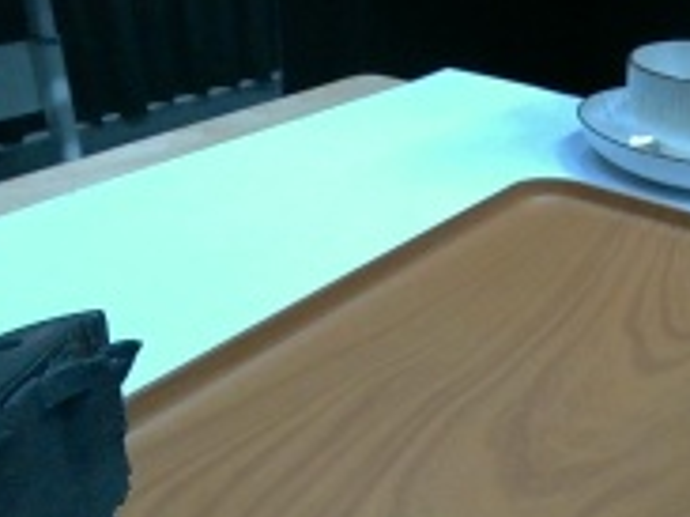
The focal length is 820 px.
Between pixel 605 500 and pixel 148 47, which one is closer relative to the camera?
pixel 605 500

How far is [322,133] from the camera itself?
2.044 ft

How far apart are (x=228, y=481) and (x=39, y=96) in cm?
184.4

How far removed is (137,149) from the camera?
65.6cm

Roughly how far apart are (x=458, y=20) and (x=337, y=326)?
0.85 m

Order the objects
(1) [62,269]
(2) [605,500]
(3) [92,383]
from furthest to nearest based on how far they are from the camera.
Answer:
(1) [62,269] → (2) [605,500] → (3) [92,383]

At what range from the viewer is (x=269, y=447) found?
0.986 feet

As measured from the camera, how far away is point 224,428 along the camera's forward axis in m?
0.31

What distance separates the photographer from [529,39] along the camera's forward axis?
3.379ft

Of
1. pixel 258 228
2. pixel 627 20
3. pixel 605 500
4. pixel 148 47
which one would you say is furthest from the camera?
pixel 148 47

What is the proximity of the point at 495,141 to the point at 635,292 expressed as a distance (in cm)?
24.0

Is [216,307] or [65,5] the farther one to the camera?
[65,5]

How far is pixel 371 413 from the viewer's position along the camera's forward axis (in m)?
0.32

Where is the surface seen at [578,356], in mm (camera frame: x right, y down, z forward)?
(102, 43, 346)

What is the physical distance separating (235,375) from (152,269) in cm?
11.5

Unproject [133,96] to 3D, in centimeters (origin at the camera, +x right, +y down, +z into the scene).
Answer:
(-64.2, -49.6, 267.4)

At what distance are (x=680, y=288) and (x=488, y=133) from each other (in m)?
0.26

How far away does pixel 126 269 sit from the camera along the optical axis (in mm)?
435

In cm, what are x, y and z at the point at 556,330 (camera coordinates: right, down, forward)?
(9.7, 3.3, 36.6)

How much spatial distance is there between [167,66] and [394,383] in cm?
253.5

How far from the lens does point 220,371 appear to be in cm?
34.2

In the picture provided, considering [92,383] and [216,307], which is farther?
[216,307]

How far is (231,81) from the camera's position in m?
2.90
